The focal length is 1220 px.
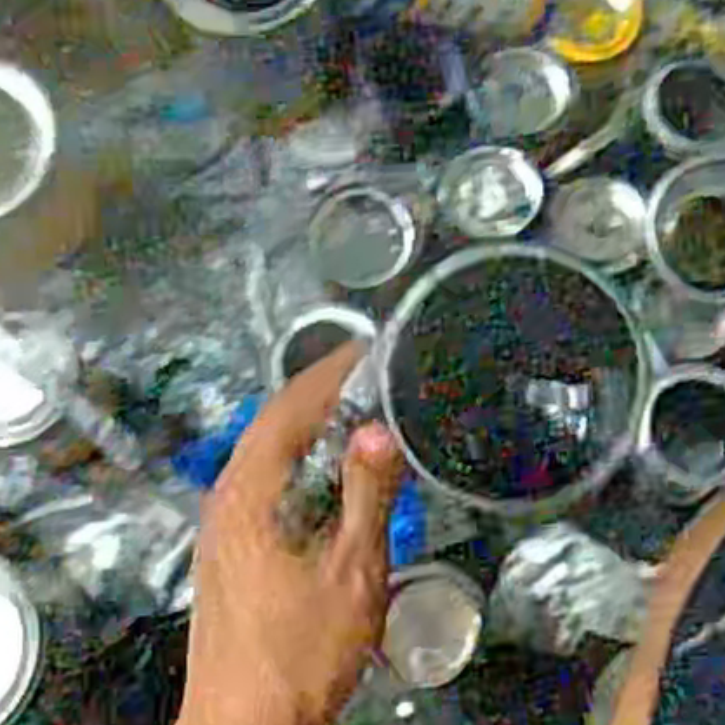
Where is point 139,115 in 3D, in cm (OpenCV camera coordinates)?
(-15.6, -17.5, 85.9)

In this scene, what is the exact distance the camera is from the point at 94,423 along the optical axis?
69.7 cm

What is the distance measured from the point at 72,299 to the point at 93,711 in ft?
0.879

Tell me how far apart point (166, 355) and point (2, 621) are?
22.4 cm

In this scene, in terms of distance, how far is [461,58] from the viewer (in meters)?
0.787

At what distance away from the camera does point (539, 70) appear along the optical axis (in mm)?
800

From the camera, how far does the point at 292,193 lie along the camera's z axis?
85.5 cm

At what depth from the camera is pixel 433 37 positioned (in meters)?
0.782

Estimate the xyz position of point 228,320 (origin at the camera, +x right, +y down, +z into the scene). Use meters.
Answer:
(-0.090, -0.030, 0.837)

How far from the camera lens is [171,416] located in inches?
32.79

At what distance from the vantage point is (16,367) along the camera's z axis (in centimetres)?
70.9

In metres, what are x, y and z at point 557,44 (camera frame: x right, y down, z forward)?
(0.130, -0.213, 0.796)

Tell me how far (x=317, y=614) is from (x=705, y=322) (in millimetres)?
407

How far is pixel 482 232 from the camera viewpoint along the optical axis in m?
0.768

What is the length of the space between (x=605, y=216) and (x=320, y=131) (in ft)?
0.696

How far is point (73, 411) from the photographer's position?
69.6cm
